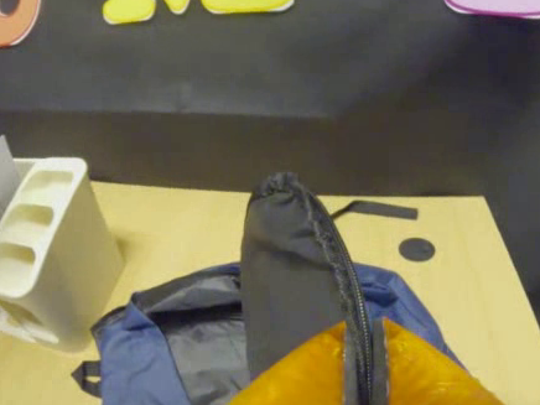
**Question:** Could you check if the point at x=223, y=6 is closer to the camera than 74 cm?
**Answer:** yes

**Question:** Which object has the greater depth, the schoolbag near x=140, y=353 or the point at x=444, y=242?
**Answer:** point at x=444, y=242

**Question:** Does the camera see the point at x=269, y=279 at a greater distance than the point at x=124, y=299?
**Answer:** no

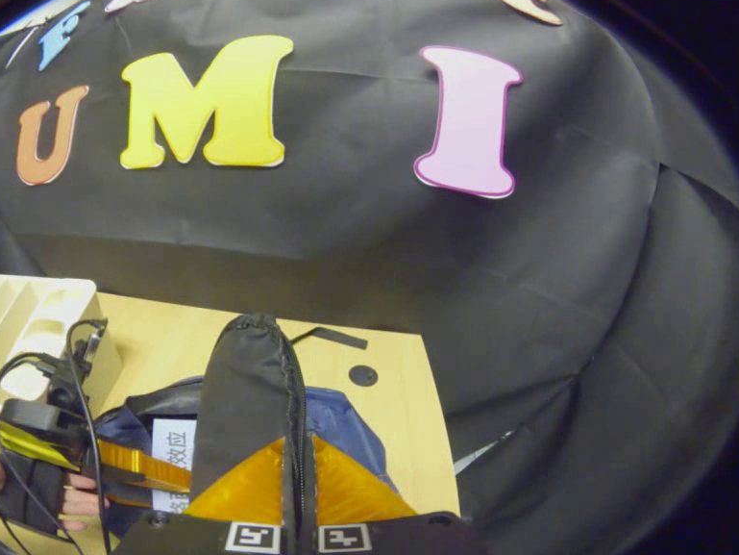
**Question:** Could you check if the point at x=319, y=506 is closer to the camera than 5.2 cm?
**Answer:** no

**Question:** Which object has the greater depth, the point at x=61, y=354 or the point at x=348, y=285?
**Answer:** point at x=348, y=285

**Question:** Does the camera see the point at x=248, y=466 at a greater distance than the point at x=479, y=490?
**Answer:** no

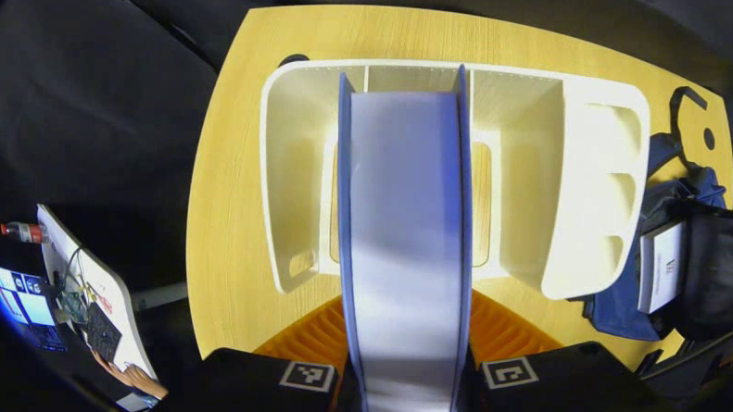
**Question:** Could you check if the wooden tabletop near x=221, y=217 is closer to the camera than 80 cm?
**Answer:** yes

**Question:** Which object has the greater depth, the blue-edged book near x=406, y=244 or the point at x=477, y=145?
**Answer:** point at x=477, y=145

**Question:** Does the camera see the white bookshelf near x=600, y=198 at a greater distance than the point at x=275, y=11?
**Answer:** no

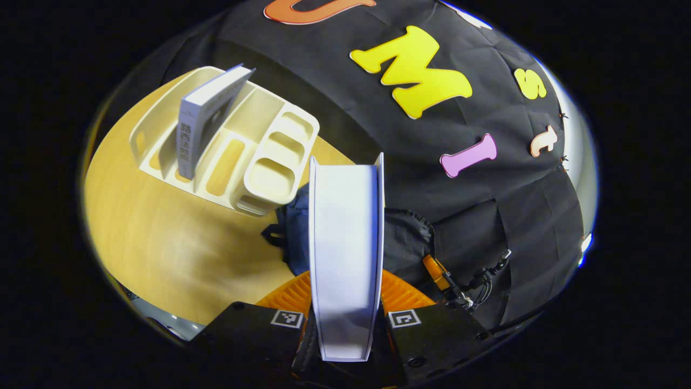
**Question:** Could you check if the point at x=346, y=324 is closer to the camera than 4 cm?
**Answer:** no

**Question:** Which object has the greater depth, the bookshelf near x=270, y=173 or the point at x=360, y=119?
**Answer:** point at x=360, y=119

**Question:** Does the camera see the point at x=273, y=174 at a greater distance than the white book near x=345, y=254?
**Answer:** yes

